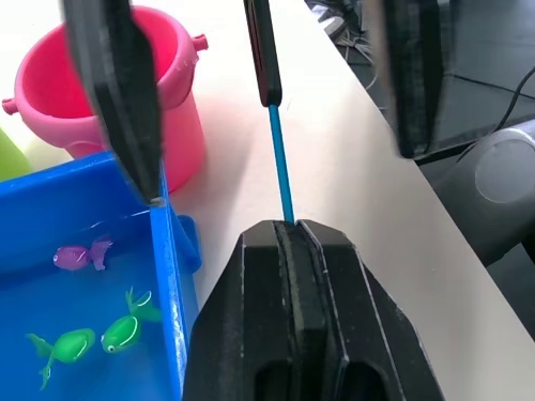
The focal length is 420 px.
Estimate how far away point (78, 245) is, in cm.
27.8
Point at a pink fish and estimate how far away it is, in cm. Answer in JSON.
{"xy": [71, 257], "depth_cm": 26.9}
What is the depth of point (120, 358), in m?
0.241
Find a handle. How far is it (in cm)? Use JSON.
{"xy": [259, 18], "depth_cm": 9.0}
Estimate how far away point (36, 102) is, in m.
0.269
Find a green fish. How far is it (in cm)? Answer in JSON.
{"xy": [123, 334], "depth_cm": 23.7}
